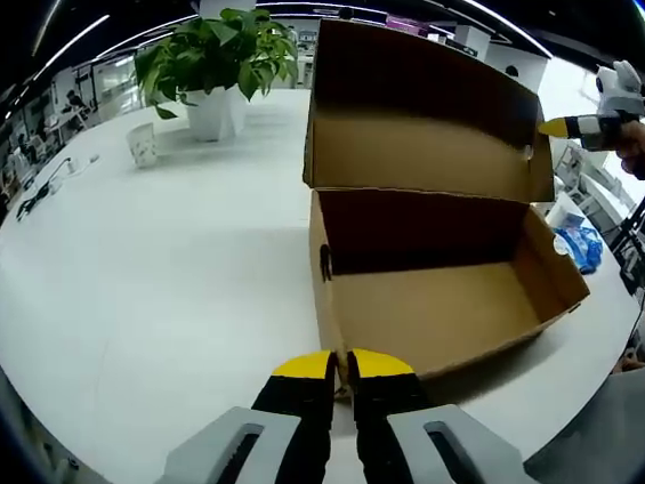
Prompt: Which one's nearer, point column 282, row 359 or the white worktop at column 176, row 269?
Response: The closer one is point column 282, row 359.

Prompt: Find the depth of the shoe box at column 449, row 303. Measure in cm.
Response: Looks like 21.0 centimetres.

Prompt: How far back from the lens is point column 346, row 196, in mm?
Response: That's 206 millimetres.

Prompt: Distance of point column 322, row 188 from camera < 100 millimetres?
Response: no

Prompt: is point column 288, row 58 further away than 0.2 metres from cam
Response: yes

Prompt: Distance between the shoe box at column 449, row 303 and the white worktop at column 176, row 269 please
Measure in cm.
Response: 29.7 centimetres or so.

